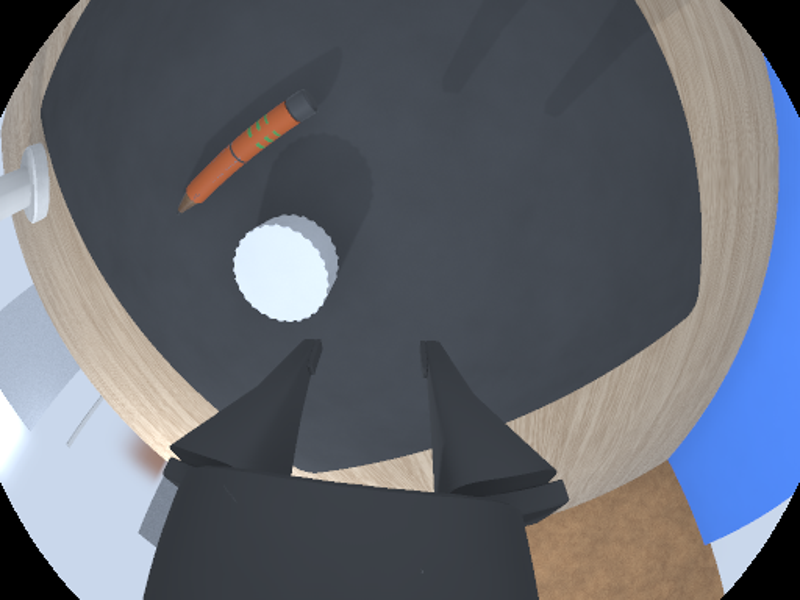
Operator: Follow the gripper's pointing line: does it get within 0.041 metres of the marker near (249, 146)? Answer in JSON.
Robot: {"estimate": false}
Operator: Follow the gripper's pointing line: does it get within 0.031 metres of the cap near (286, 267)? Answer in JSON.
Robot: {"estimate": false}
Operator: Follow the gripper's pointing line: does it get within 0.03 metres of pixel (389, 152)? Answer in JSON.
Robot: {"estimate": false}
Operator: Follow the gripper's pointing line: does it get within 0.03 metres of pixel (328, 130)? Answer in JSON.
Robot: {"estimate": false}
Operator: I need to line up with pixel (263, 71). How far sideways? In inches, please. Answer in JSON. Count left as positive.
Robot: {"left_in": 2.1}
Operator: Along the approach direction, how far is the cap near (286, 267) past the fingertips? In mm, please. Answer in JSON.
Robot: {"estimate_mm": 29}
